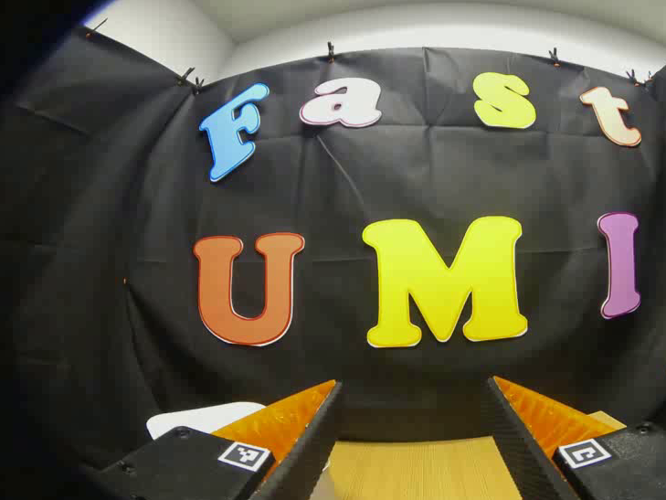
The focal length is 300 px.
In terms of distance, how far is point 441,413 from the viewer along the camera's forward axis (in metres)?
0.518

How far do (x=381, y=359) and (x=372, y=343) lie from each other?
0.045m

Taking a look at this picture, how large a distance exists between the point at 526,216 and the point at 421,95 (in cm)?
44.4

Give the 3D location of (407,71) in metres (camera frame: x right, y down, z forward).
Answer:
(0.160, -0.569, 0.661)

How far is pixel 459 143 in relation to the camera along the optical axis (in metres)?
0.598

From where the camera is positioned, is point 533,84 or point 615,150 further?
point 533,84

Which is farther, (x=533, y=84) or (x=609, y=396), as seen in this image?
(x=533, y=84)

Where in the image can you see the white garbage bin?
(203,417)

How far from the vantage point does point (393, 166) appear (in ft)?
2.063

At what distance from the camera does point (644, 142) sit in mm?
399

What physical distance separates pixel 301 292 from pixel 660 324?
3.049 ft

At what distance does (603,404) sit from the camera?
1.294 feet

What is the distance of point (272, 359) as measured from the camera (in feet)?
2.058

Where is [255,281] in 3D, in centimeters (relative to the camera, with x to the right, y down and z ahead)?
(-18.4, 8.0, 66.4)

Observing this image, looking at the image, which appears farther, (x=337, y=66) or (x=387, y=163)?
(x=337, y=66)

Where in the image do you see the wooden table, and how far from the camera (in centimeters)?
[404, 484], 40.7 centimeters

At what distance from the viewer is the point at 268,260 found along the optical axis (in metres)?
0.663

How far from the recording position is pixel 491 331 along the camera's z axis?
50.9 centimetres

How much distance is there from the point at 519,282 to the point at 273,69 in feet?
3.310
